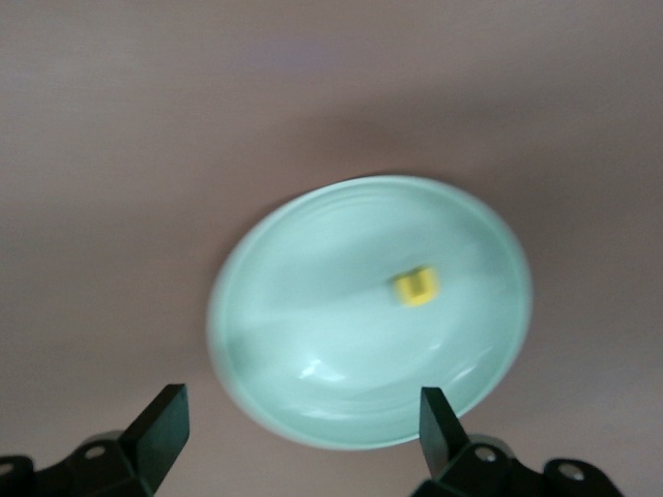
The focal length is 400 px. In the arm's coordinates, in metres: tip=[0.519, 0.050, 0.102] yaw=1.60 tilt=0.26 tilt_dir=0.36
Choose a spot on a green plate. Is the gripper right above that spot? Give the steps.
Green plate: pixel (300, 311)
Spot straight below the gripper: (301, 289)
Error right in the picture ≈ -0.001 m
Error up in the picture ≈ -0.016 m
Picture right, in the arm's axes = (cos(yaw), sin(yaw)) = (cos(1.60), sin(1.60)) = (-0.029, 1.000)
Picture up, in the arm's axes = (-sin(yaw), cos(yaw)) = (-1.000, -0.029)
Move = error right · picture right + error up · picture up = -0.001 · (-0.029, 1.000) + (-0.016) · (-1.000, -0.029) = (0.016, -0.001) m
Target = tip + move = (0.519, 0.050) + (0.016, -0.001) = (0.535, 0.049) m
Distance to move = √(0.016² + (-0.001)²) = 0.016 m
Lined up (within 0.02 m)? 0.016 < 0.02, so yes
